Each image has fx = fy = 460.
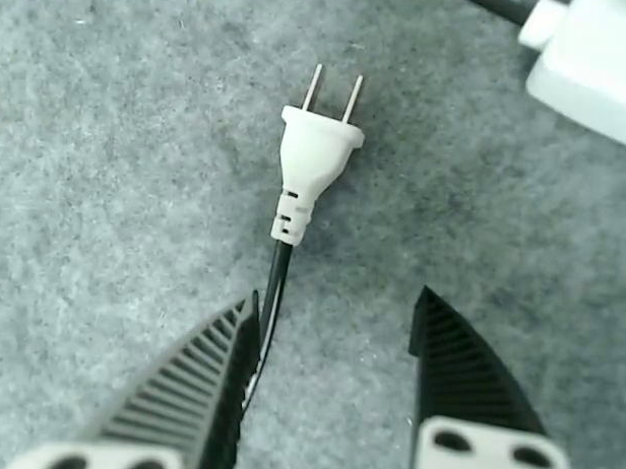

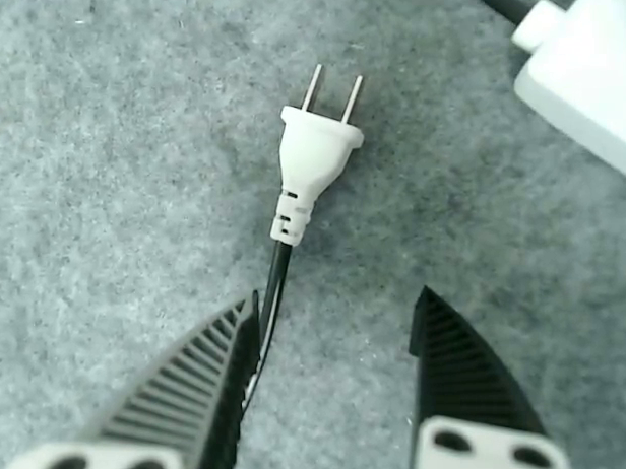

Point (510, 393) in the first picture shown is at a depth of 8.9 cm.
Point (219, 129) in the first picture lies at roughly 15.0 cm from the camera.
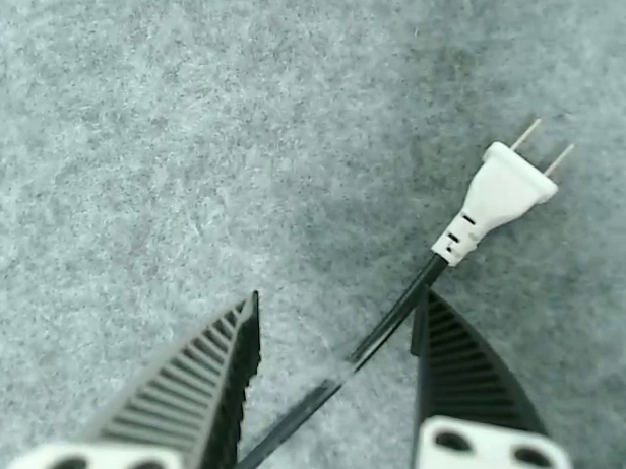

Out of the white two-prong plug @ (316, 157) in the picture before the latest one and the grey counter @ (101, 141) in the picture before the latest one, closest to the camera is the white two-prong plug.
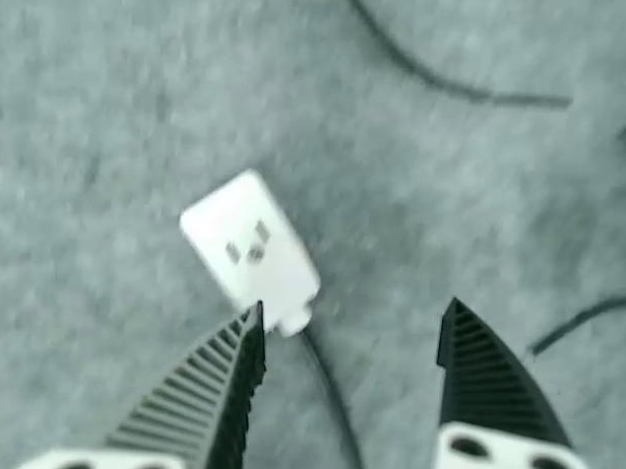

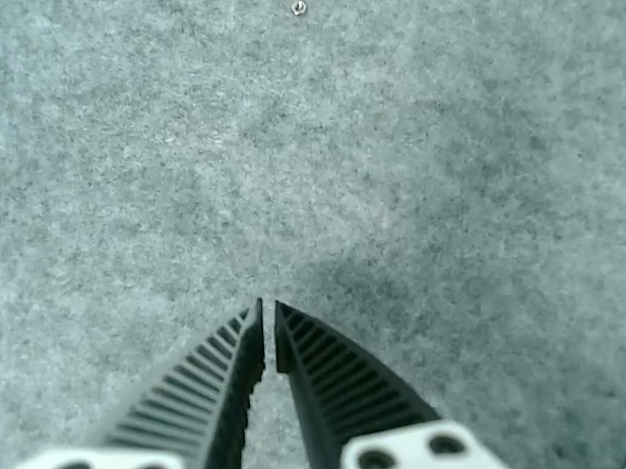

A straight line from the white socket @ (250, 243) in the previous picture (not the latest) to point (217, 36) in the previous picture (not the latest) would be 8.1 cm long.
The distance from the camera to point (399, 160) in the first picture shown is 13.8 cm.
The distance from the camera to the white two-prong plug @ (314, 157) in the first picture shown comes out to 13.1 cm.
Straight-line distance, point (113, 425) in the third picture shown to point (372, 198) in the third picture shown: 10.7 cm.
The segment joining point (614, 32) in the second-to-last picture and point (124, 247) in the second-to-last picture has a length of 24.4 cm.
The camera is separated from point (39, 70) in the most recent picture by 16.4 cm.
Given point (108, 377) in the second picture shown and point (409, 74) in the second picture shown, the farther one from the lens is point (108, 377) in the second picture shown.
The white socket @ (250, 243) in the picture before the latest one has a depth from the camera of 15.7 cm.
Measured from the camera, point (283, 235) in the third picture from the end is 16.3 cm away.
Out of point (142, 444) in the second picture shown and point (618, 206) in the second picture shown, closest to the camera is point (142, 444) in the second picture shown.
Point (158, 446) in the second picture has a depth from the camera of 7.6 cm.
